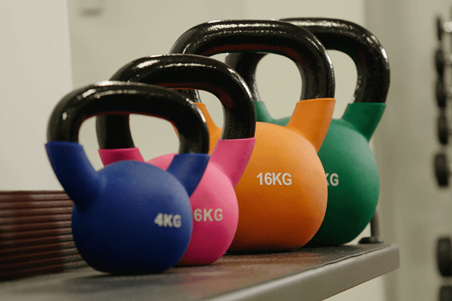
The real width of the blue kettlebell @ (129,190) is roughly 13.1 centimetres.
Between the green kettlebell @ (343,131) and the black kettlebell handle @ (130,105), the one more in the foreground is the black kettlebell handle.
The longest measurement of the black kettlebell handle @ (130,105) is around 13.8 centimetres.
